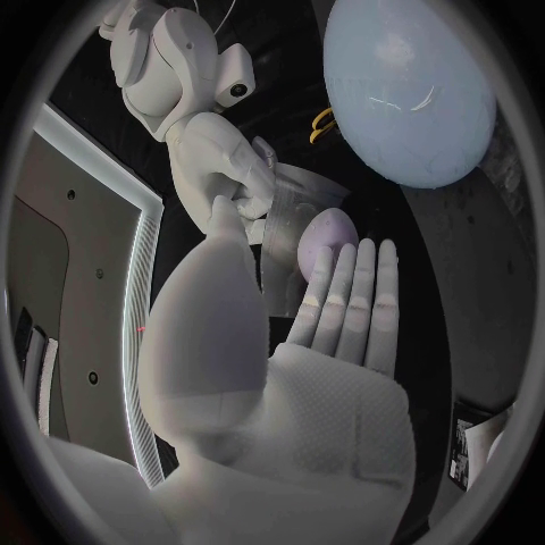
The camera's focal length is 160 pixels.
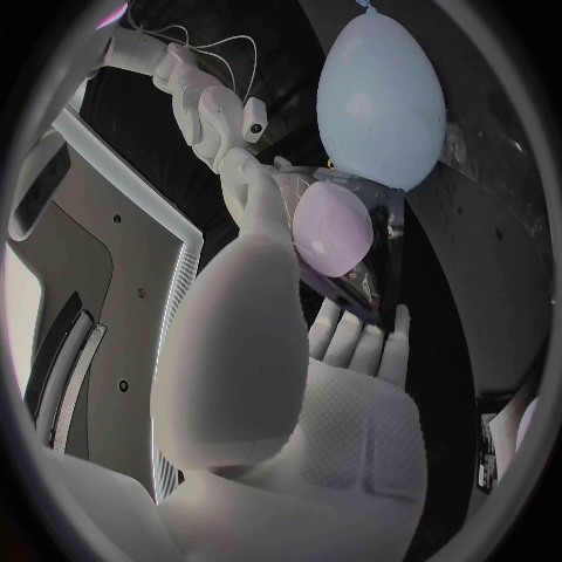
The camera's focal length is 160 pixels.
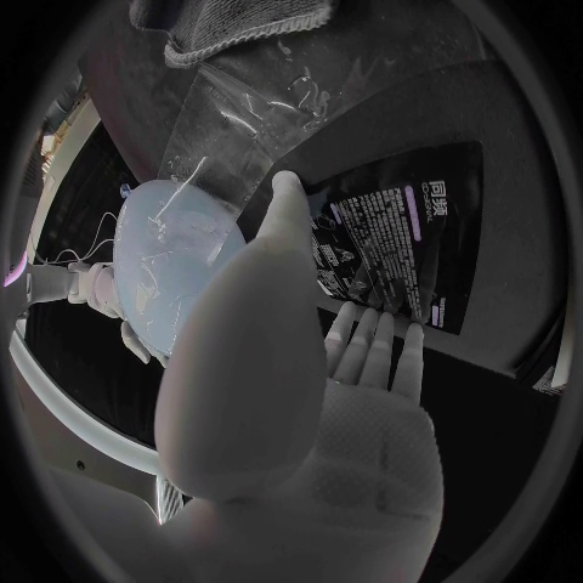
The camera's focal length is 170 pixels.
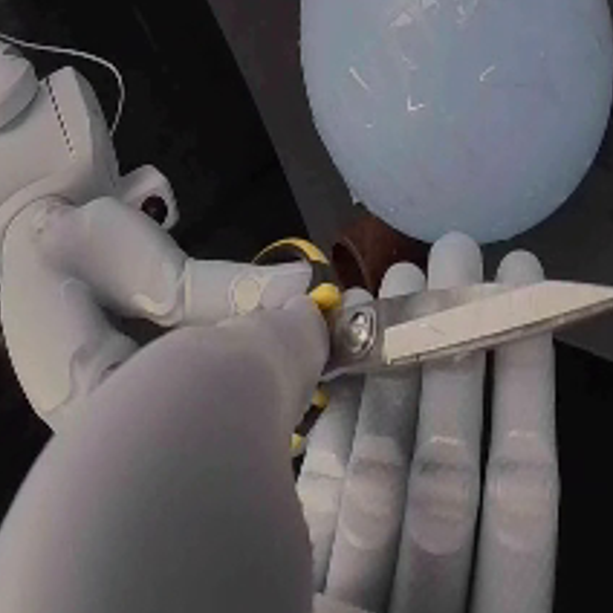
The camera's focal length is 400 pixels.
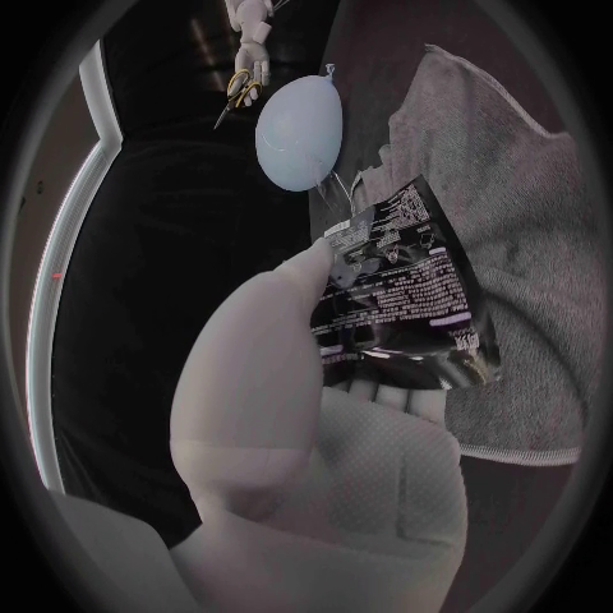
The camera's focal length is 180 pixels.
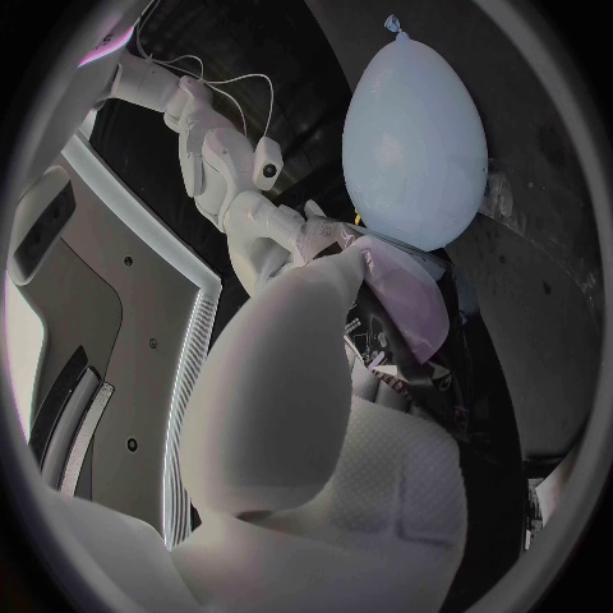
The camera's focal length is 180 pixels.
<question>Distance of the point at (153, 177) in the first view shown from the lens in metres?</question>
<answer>1.172m.</answer>
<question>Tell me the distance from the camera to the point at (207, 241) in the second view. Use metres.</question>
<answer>1.692m.</answer>
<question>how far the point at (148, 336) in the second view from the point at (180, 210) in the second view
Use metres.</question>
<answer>1.140m.</answer>
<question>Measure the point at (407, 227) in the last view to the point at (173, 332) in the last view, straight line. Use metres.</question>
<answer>1.678m.</answer>
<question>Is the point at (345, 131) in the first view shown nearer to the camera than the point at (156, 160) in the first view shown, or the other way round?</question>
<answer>The point at (345, 131) in the first view shown.</answer>
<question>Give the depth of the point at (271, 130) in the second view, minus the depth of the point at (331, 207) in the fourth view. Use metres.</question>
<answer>0.398m.</answer>
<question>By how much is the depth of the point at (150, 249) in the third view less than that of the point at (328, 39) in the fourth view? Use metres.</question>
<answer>0.049m.</answer>
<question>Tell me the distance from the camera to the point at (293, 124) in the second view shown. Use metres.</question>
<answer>0.951m.</answer>
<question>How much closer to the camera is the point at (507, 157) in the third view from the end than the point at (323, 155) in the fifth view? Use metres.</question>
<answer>0.109m.</answer>
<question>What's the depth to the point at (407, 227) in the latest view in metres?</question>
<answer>0.145m.</answer>
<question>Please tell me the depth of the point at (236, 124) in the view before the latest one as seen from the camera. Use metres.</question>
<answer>0.946m.</answer>
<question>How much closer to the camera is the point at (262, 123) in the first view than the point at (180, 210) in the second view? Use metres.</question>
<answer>0.636m.</answer>
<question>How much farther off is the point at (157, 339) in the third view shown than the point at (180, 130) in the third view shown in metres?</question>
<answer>0.032m.</answer>
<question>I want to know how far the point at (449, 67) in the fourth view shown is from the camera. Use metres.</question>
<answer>0.149m.</answer>
